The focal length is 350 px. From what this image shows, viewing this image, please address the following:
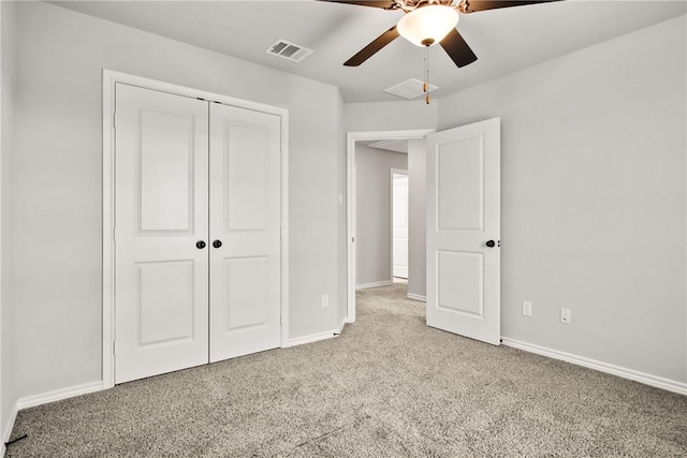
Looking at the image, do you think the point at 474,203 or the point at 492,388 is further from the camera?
the point at 474,203

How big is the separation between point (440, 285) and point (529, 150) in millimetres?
1523

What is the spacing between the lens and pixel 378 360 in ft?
9.13

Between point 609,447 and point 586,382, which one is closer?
point 609,447

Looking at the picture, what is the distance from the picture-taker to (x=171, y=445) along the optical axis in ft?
5.58

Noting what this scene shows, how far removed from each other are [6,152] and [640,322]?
399cm

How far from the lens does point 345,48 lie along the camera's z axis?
268cm

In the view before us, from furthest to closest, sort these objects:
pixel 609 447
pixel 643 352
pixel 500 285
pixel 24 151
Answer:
pixel 500 285 → pixel 643 352 → pixel 24 151 → pixel 609 447

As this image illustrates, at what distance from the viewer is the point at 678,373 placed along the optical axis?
2277 mm

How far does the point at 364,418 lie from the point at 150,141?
7.48ft

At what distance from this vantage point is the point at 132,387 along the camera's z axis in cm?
232

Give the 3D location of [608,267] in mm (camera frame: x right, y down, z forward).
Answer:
(1939, 283, 2592)

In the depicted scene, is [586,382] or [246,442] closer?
[246,442]

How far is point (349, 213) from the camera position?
3.88 metres

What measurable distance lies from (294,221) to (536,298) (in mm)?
2199

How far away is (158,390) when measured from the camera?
2273 millimetres

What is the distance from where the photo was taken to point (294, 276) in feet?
10.5

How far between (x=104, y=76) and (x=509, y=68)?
310 centimetres

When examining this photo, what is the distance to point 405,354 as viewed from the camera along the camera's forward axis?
115 inches

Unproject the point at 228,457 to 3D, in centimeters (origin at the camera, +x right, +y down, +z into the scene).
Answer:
(-53, 104, 161)

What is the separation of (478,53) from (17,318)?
3.56 meters

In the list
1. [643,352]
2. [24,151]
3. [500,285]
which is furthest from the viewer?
[500,285]

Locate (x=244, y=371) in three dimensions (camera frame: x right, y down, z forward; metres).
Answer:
(-0.72, 1.04, 2.58)
